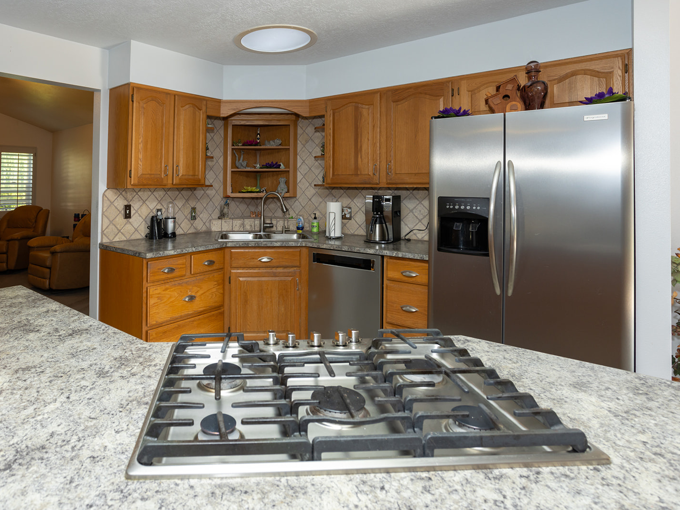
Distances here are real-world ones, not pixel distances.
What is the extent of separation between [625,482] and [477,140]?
6.70 feet

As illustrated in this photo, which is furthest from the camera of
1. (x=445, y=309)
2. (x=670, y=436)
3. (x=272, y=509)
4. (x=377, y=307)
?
(x=377, y=307)

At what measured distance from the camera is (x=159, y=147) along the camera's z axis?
142 inches

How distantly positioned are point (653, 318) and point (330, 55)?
293cm

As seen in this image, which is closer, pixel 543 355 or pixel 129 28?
pixel 543 355

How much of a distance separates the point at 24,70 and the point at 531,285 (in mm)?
3629

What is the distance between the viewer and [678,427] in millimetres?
734

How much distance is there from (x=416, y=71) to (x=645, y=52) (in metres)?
1.52

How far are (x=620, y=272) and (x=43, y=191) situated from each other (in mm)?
9856

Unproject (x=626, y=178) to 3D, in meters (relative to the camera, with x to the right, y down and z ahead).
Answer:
(1.29, -0.35, 1.99)

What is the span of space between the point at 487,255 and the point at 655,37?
1286mm

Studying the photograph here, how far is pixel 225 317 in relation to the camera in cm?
363

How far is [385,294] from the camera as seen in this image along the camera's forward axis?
305 centimetres

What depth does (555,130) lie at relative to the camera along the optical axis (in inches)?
84.3

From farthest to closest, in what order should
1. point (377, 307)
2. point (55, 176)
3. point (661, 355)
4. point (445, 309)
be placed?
point (55, 176) > point (377, 307) > point (445, 309) > point (661, 355)

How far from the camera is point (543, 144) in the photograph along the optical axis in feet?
7.13

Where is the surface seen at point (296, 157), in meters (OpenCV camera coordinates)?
(-0.41, -0.92, 4.29)

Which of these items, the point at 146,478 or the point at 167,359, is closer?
the point at 146,478

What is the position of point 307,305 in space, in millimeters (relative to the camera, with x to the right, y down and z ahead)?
(-254, 396, 3571)

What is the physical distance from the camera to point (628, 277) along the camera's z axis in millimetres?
2026

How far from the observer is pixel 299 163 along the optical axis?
430cm

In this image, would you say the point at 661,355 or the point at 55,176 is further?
the point at 55,176

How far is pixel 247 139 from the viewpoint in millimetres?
4356
